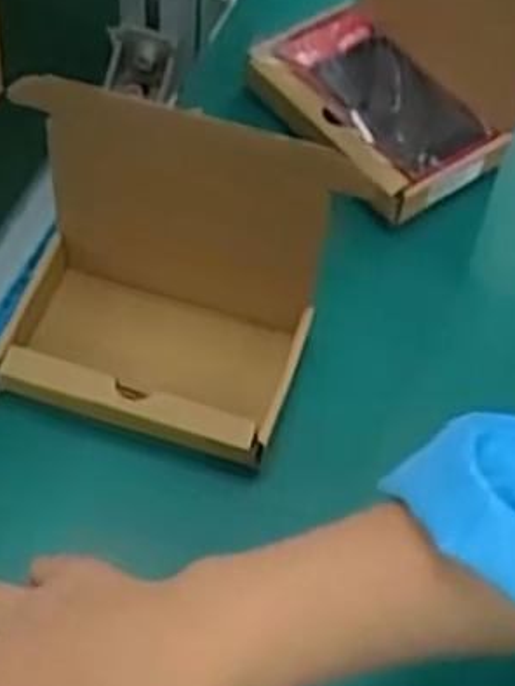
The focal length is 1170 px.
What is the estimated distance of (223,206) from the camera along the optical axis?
53.5cm

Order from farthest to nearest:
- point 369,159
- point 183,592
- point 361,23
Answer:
1. point 361,23
2. point 369,159
3. point 183,592

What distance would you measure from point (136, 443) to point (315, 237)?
0.127 m

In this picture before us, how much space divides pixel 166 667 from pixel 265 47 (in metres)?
0.397

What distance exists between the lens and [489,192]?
2.225ft

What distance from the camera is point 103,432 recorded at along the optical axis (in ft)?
1.810

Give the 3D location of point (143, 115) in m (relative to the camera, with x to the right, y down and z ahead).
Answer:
(-0.049, -0.098, 0.497)

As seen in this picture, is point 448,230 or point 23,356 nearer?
point 23,356

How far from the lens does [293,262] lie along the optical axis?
1.819 ft

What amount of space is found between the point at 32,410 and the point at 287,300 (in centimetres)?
13.3

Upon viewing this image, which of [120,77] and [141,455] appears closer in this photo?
[141,455]

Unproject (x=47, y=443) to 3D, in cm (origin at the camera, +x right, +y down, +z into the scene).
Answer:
(-9.8, 4.7, 55.0)

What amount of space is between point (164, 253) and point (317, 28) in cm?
21.0

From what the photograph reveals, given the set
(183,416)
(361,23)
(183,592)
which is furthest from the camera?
(361,23)

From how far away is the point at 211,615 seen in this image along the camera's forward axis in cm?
38.1

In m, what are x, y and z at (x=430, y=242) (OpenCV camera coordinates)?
(0.100, -0.058, 0.678)

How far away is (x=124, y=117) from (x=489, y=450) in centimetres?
22.8

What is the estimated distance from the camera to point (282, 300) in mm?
573

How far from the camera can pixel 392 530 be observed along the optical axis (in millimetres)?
377

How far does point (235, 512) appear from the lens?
0.542 meters

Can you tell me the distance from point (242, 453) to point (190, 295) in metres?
0.098

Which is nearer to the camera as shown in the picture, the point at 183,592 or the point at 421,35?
the point at 183,592

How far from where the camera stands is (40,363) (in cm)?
53.6
